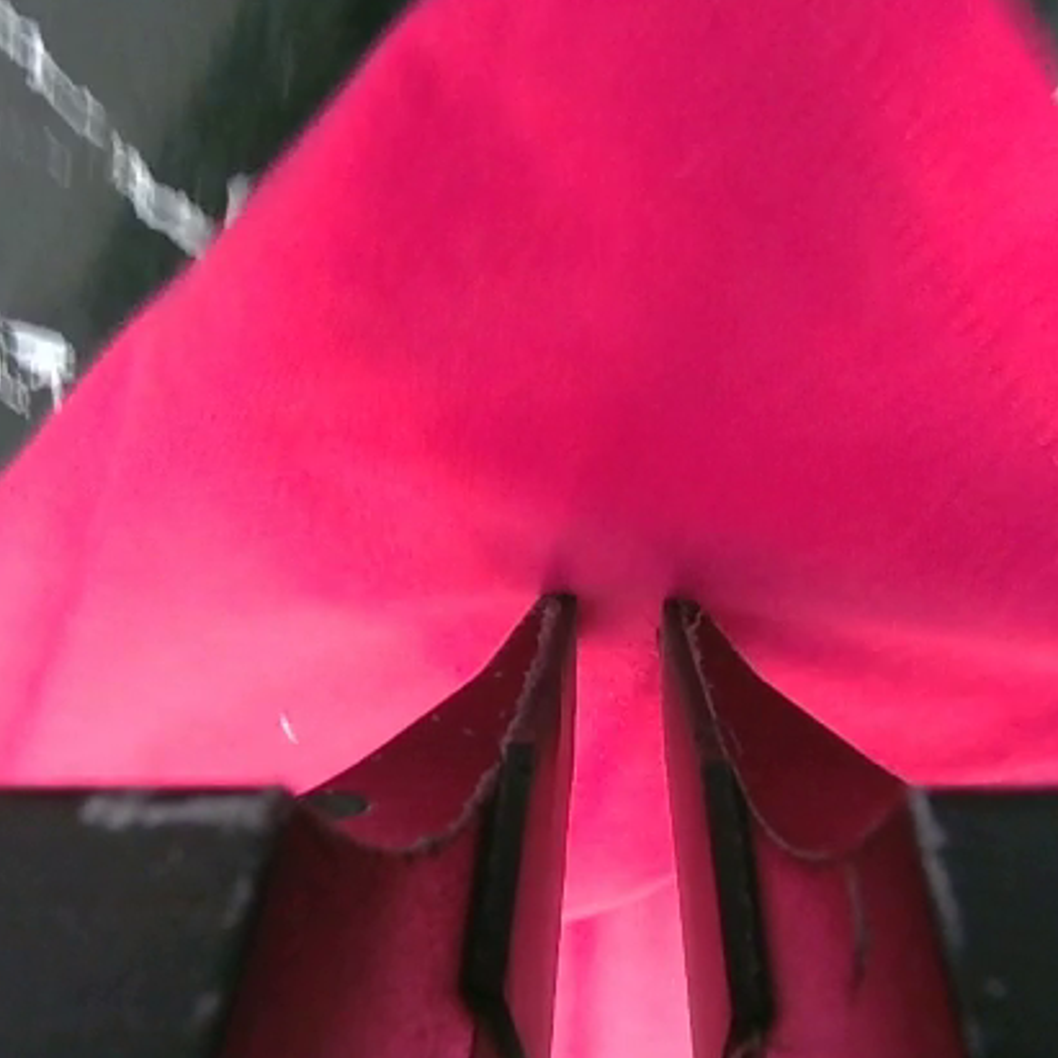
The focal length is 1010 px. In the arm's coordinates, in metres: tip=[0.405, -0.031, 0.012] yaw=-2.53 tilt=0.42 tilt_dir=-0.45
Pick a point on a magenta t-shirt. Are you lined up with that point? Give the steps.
Magenta t-shirt: at (724, 297)
Where the gripper would land: (616, 618)
Offset right in the image ≈ 0.015 m
Offset up in the image ≈ 0.051 m
Image right, in the arm's axes = (cos(yaw), sin(yaw)) = (cos(-2.53), sin(-2.53)) = (-0.819, -0.574)
Image up, in the arm's axes = (-sin(yaw), cos(yaw)) = (0.574, -0.819)
Move = offset right × image right + offset up × image up = 0.015 × (-0.819, -0.574) + 0.051 × (0.574, -0.819) = (0.017, -0.050) m
Goal = tip + move = (0.405, -0.031) + (0.017, -0.050) = (0.422, -0.081) m
Distance to move = √(0.017² + (-0.050)²) = 0.053 m
Lined up (within 0.02 m)? 0.053 ≥ 0.02, so no
